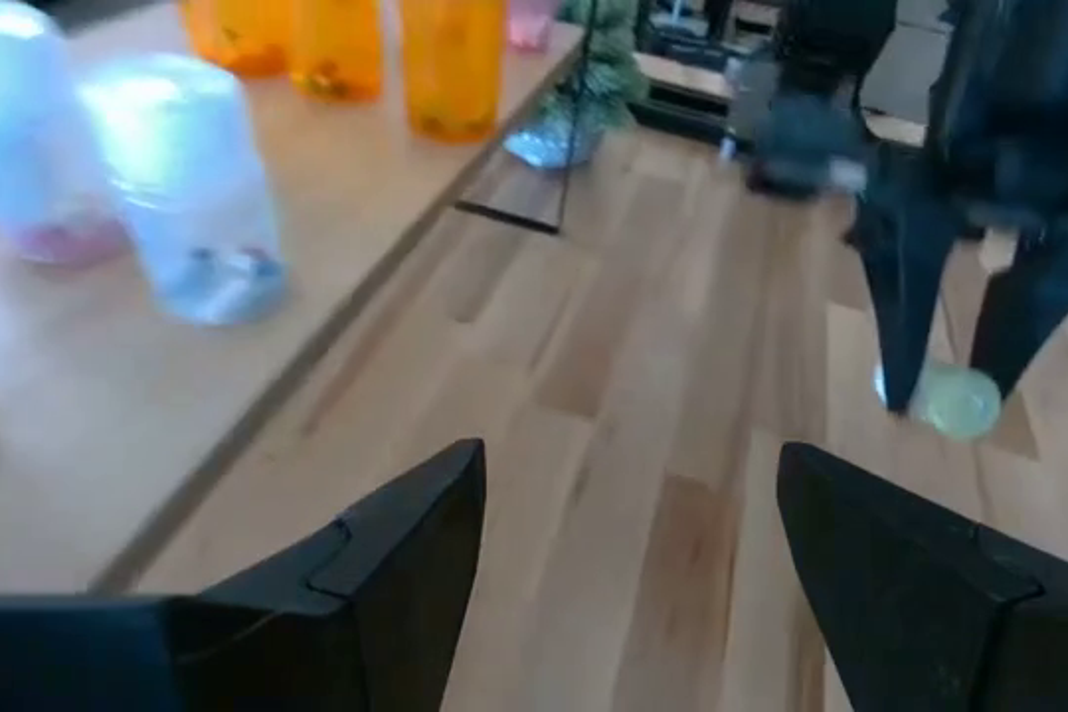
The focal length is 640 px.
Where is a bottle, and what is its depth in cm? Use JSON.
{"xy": [337, 48], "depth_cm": 26.5}
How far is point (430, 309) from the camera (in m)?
0.408
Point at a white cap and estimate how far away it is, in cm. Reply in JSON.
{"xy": [167, 101], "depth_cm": 13.9}
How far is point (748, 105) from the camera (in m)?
0.634
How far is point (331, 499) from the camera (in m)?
0.306
